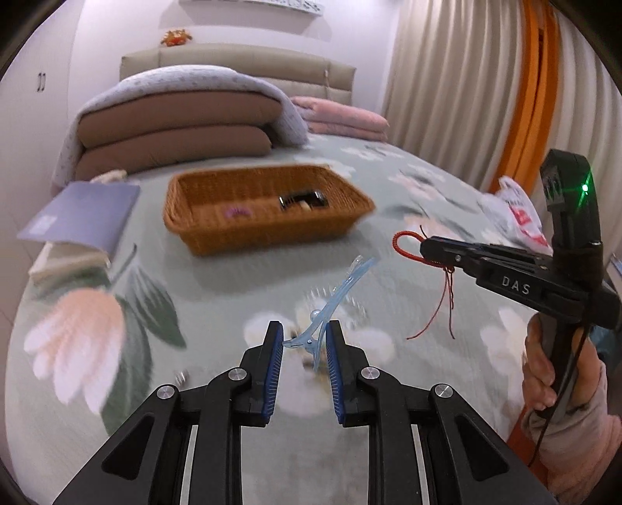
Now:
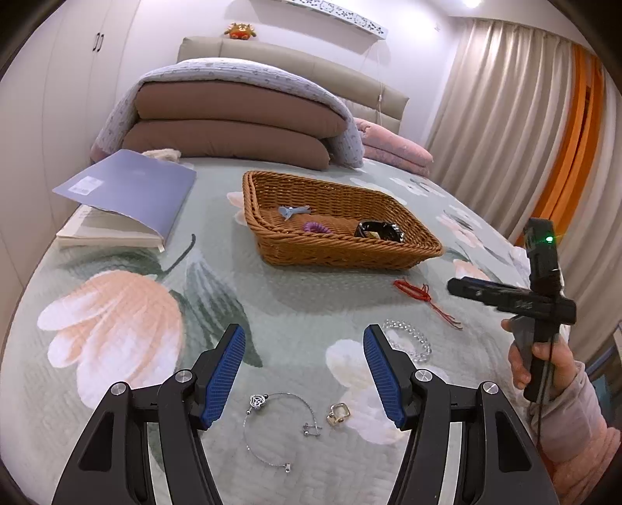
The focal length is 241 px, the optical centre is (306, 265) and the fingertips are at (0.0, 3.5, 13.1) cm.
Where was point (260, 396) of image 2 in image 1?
[181, 375]
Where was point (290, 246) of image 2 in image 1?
[206, 237]
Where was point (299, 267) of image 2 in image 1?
[225, 252]
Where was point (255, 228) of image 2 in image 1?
[171, 228]
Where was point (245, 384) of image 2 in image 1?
[171, 365]
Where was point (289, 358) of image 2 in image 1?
[209, 337]
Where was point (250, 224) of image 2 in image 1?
[167, 225]
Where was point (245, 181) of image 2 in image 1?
[170, 187]
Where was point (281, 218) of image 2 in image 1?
[211, 211]
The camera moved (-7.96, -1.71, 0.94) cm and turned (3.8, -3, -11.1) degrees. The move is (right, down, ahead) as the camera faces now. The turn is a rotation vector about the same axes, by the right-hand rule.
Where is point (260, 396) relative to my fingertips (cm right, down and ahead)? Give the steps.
In image 1: (181, 375)
Lens distortion: too large to triangulate
Estimated depth ≈ 16.1 cm
Right of the camera ≈ -3.4 cm
Down from the camera ≈ 9.9 cm
Offset = (right, down, depth) − fingertips = (-3.4, 9.9, 16.1) − (0.0, 3.5, 13.1) = (-3.4, 6.4, 3.0) cm
If I closed now, would that point be between the fingertips? no
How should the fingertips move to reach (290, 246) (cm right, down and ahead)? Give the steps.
In image 1: (206, 237)
Lens distortion: too large to triangulate
Estimated depth ≈ 26.0 cm
Right of the camera = (x − centre x) × depth ÷ focal length = (290 − 306) × 26.0 ÷ 241 = -1.7 cm
Down from the camera = (y − centre y) × depth ÷ focal length = (246 − 265) × 26.0 ÷ 241 = -2.0 cm
Offset = (right, down, depth) − fingertips = (-1.7, -2.0, 26.0) − (0.0, 3.5, 13.1) = (-1.7, -5.5, 12.9) cm
If I closed now, would that point be between the fingertips? no
